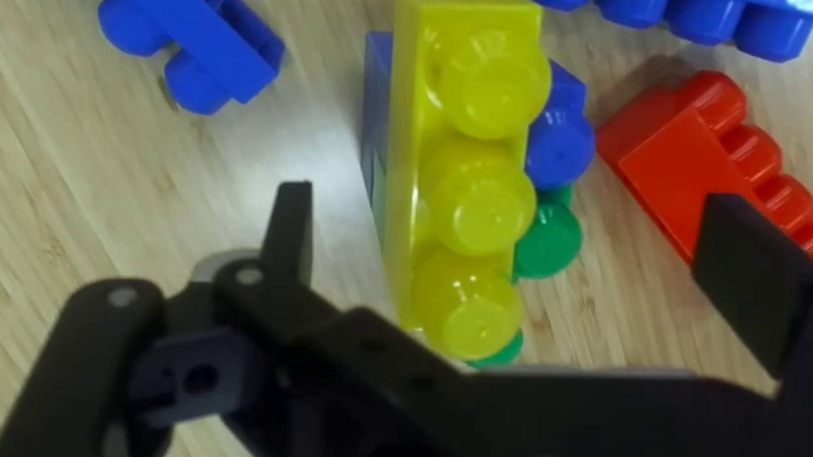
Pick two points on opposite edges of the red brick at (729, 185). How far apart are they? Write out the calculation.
Physical size: about 6.0 cm
Opposite edges: (660, 232), (781, 151)
Size in the image = sqrt((781 - 660)^2 + (232 - 151)^2) = 146 px
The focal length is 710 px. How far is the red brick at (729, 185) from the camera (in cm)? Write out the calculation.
Depth = focal length * physical size / size in the image = 710 * 6.0 / 146 = 29.2 cm
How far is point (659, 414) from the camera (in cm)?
8.9
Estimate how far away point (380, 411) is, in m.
0.081
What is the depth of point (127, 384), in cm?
9.3
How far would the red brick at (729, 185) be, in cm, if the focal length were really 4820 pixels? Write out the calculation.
Depth = focal length * physical size / size in the image = 4820 * 6.0 / 146 = 198.1 cm
